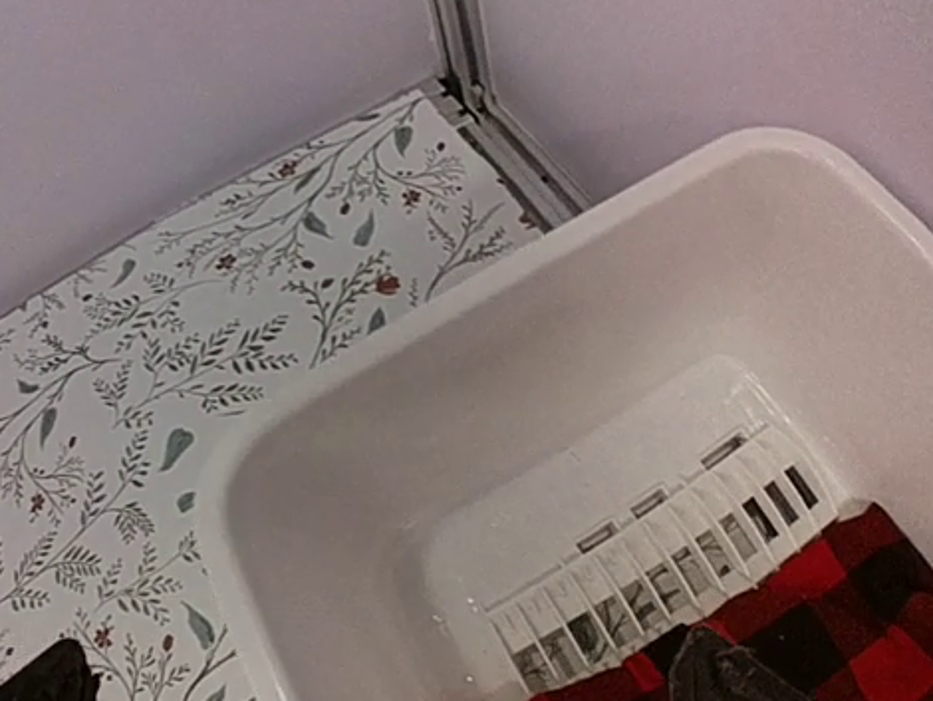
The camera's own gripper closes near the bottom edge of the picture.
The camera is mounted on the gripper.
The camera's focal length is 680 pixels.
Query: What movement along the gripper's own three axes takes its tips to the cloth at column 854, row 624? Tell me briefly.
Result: It's 0.218 m right, 0.133 m down and 0.093 m forward.
